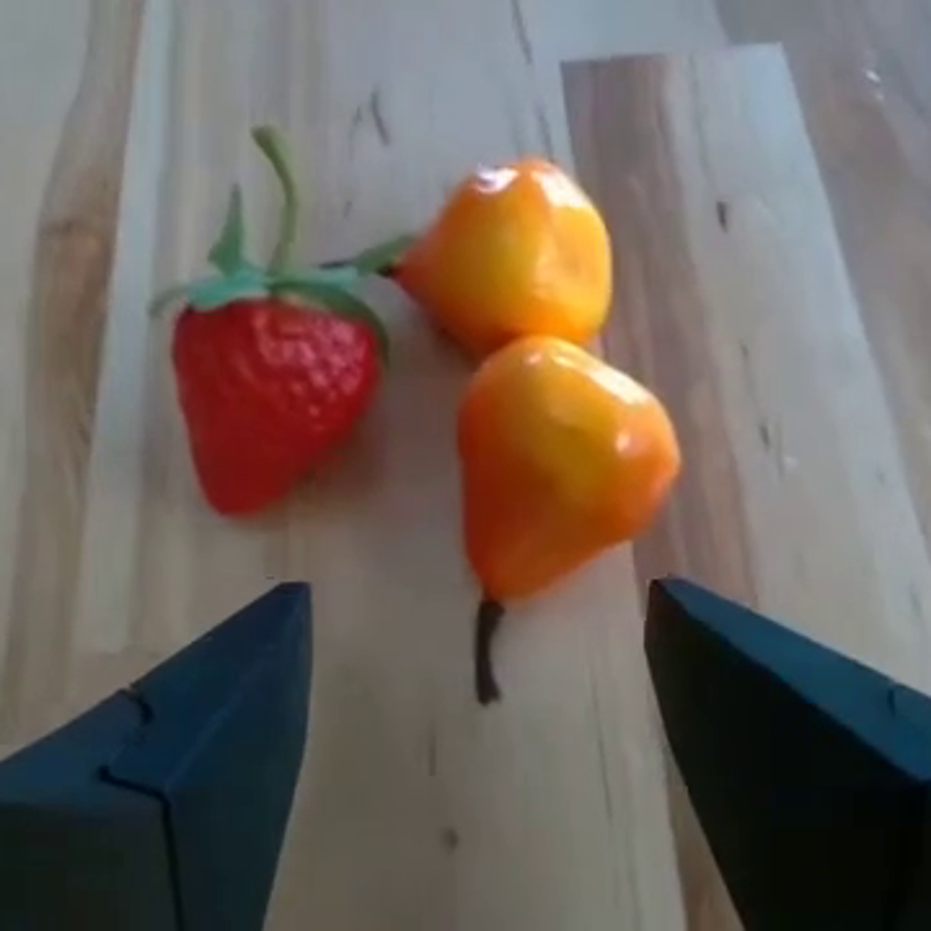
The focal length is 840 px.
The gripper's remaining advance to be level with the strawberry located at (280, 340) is 2cm.
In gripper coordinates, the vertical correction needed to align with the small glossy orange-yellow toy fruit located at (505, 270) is 4cm up.
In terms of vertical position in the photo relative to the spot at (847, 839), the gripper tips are further up.
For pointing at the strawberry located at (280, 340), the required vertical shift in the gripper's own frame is up.
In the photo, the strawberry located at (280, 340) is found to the left of the gripper.
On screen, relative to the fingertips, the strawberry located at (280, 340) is higher.
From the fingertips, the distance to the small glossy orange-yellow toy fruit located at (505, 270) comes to 5cm.
